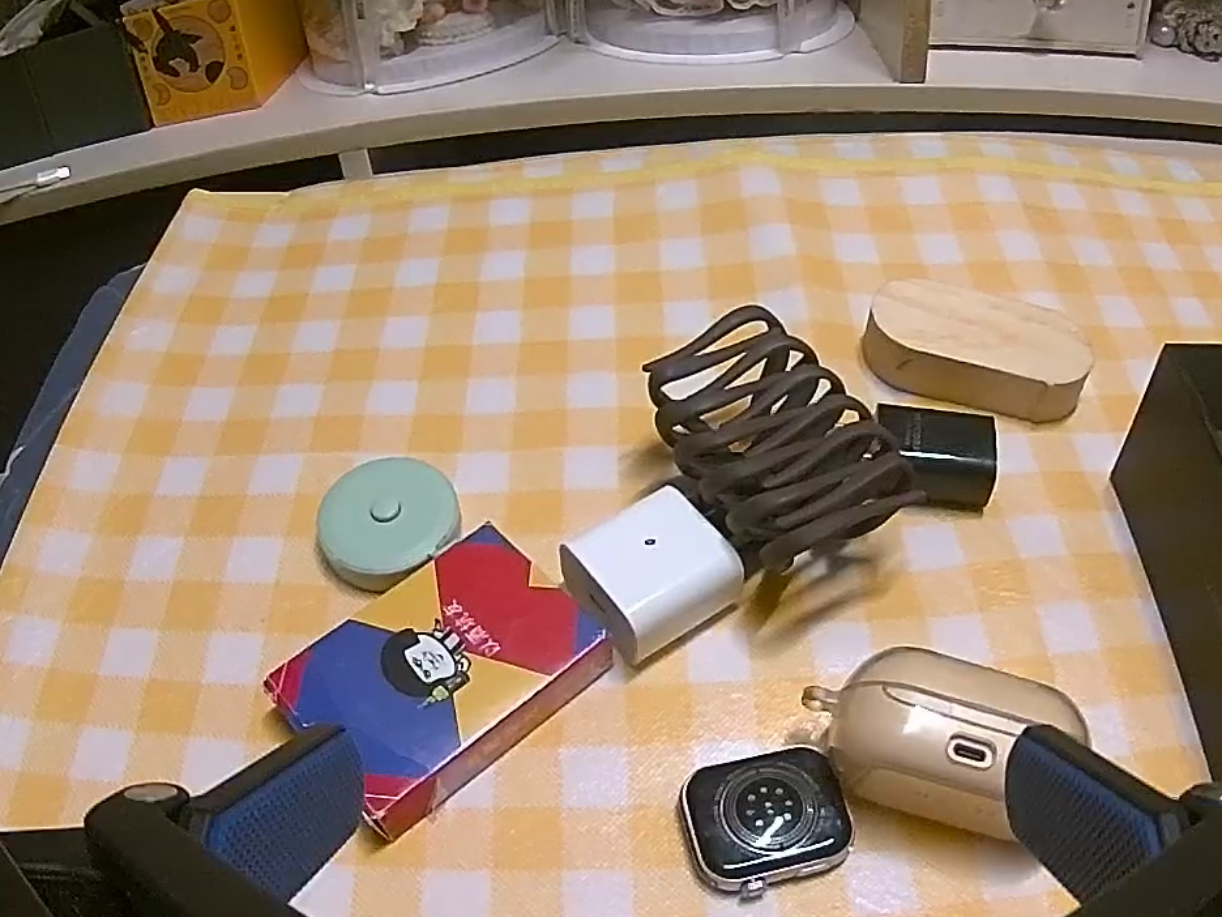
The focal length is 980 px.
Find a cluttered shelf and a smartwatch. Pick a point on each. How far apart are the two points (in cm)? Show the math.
Cluttered shelf: at (688, 102), depth ≈ 54.5 cm
Smartwatch: at (767, 817), depth ≈ 26.4 cm
Difference across the image ≈ 32.7 cm
Depth difference = 54.5 − 26.4 = 28.1 cm
Distance = √(difference across the image² + depth difference²) = √(32.7² + 28.1²) = 43.1 cm
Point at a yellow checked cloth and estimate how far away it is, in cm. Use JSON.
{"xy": [453, 285], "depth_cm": 41.6}
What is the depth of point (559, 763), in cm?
28.4
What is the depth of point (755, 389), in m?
0.322
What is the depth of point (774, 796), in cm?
26.7
